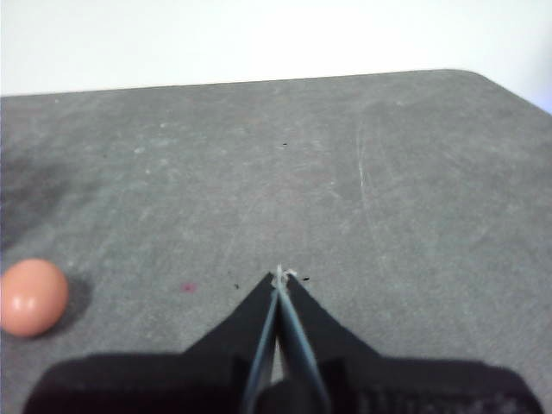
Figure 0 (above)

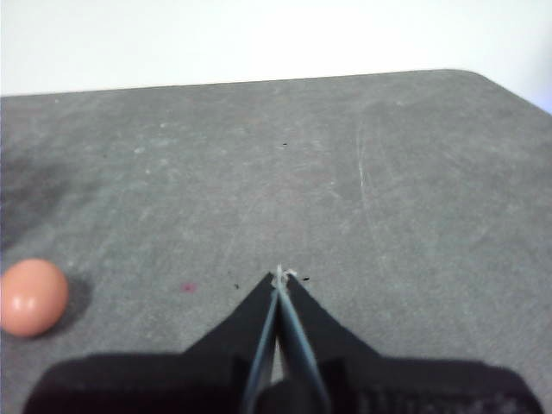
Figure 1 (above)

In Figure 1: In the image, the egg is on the left.
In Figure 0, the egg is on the left.
